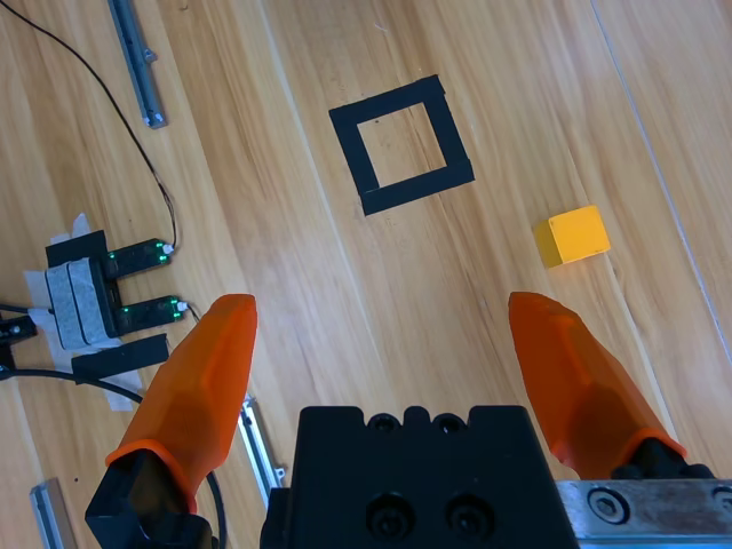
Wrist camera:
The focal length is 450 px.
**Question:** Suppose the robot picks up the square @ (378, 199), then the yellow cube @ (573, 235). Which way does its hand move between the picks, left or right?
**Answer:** right

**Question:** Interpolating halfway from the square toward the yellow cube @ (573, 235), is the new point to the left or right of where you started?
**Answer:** right

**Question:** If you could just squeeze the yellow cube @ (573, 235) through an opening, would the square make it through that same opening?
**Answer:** no

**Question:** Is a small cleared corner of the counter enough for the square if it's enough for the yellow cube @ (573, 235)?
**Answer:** no

